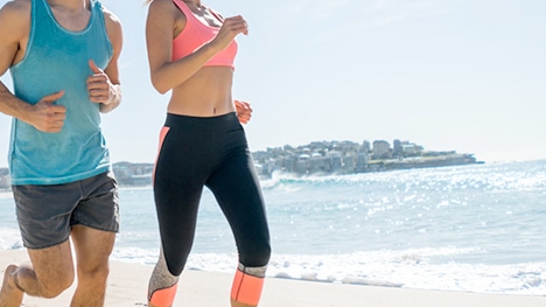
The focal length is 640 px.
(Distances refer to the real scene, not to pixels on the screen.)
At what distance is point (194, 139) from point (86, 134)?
54 centimetres

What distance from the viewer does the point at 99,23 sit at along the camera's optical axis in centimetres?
319

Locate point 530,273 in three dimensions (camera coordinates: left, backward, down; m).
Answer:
(-2.81, -7.38, 1.32)

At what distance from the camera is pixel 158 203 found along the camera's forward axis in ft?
10.8

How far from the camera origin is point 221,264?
9.47 m

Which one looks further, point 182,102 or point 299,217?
point 299,217

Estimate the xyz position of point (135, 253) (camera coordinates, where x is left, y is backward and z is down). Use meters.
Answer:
(2.45, -11.24, 1.79)

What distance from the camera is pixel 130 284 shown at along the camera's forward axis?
674 centimetres

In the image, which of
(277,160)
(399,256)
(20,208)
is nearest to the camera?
(20,208)

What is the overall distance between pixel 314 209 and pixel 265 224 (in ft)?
67.9

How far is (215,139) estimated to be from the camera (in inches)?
129

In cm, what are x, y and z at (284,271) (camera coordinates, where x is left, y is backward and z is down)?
(-13, -821, 150)

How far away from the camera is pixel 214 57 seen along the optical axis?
335cm

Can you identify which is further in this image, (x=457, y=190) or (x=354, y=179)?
(x=354, y=179)

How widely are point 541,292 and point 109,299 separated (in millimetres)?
4069

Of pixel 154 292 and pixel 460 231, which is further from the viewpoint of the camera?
pixel 460 231

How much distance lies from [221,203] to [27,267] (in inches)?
40.9

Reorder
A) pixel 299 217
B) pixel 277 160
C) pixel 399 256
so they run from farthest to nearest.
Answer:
pixel 277 160, pixel 299 217, pixel 399 256

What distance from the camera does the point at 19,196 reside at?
301 centimetres

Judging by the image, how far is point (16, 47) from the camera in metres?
2.98

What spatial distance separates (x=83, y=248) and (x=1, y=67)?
0.96 meters

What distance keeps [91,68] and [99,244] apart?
0.86 m

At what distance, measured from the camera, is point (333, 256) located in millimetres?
10833
